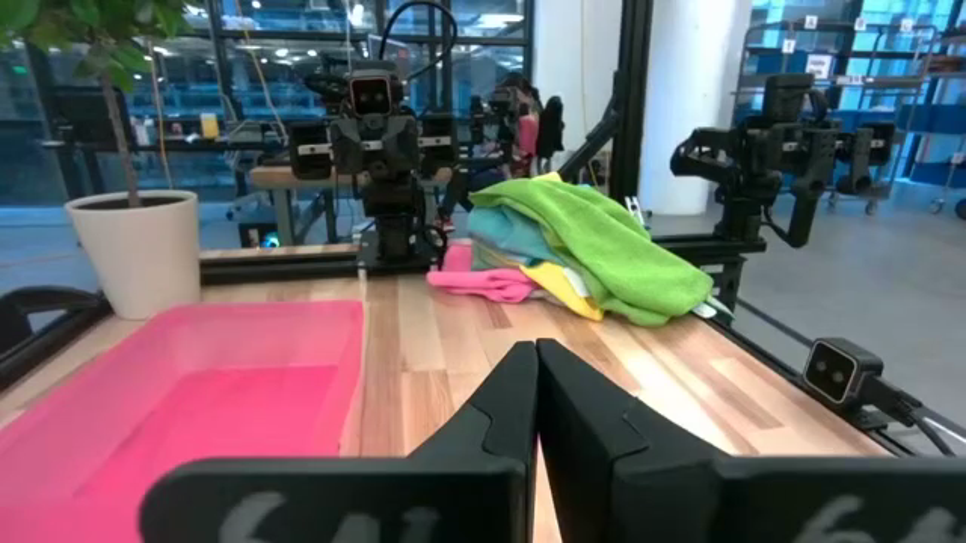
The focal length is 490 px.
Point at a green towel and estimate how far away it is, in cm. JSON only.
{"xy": [645, 285], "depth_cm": 56.7}
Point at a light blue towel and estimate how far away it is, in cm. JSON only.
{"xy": [504, 228], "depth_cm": 68.0}
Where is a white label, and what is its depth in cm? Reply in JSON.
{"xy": [820, 61], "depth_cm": 457.9}
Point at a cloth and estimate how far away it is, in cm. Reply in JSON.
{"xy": [501, 285], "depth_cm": 65.0}
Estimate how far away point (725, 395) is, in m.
0.441
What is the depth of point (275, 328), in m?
0.478
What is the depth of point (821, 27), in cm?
450.2
